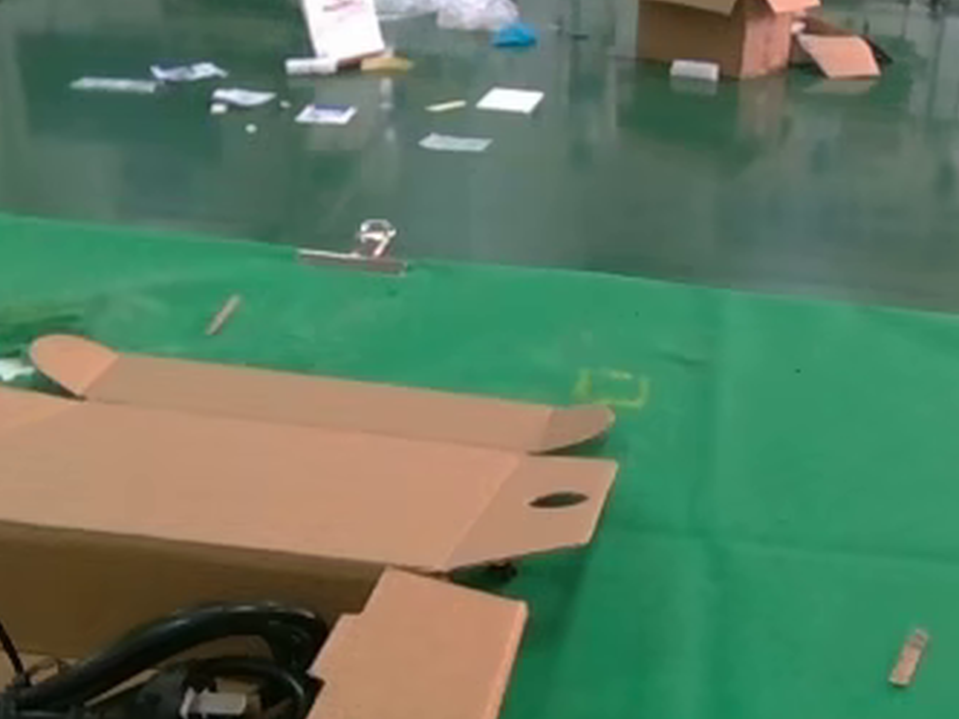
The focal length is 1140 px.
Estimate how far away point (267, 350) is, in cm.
63.7
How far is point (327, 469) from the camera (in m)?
0.496
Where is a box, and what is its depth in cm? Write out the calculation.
Position in the image: (726, 15)
Endpoints: (639, 9), (789, 25)
Apparent span = sqrt((789 - 639)**2 + (25 - 9)**2) = 151 px
Physical span ~ 55.5 cm
Depth = focal length * physical span / apparent span = 1140 * 55.5 / 151 = 419.0 cm
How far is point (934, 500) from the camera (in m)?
0.552
